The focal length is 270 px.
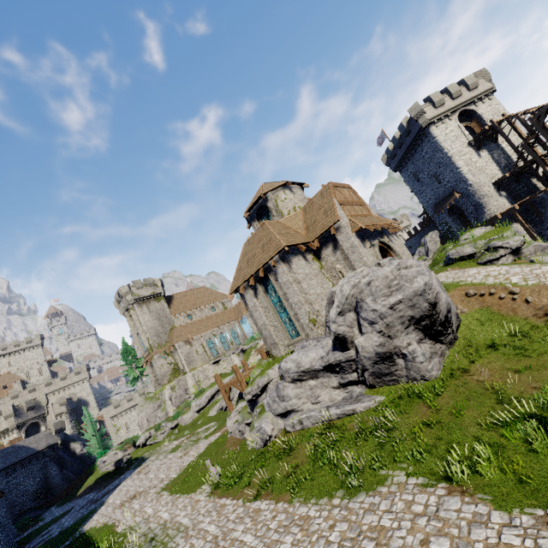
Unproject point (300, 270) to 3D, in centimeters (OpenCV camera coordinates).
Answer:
(172, -25, 1750)

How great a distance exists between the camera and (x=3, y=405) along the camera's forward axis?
6000 cm

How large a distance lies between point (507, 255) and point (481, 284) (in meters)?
4.60

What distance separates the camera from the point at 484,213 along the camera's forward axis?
32.9 meters

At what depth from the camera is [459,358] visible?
11.8m

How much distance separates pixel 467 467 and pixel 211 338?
5121 centimetres

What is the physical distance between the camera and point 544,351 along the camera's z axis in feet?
32.6

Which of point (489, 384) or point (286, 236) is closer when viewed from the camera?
point (489, 384)

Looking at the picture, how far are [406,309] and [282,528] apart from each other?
29.1 feet

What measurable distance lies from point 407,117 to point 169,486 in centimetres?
4727

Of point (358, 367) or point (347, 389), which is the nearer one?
point (358, 367)

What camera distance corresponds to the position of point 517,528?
537 centimetres

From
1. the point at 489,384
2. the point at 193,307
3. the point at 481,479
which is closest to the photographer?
the point at 481,479

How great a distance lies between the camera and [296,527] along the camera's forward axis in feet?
28.0

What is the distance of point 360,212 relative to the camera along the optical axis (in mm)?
20422

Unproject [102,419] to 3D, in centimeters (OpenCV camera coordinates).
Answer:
(-4061, 3453, 6481)

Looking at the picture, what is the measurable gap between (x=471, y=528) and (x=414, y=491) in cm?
184

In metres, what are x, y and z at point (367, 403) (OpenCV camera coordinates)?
(4.26, 5.90, 12.46)

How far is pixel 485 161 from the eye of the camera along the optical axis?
33.2 meters

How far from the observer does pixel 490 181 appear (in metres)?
32.3

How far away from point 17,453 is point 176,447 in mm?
30874

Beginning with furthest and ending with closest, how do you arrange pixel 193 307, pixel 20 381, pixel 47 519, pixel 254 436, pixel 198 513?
1. pixel 20 381
2. pixel 193 307
3. pixel 47 519
4. pixel 254 436
5. pixel 198 513

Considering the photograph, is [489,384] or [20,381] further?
[20,381]
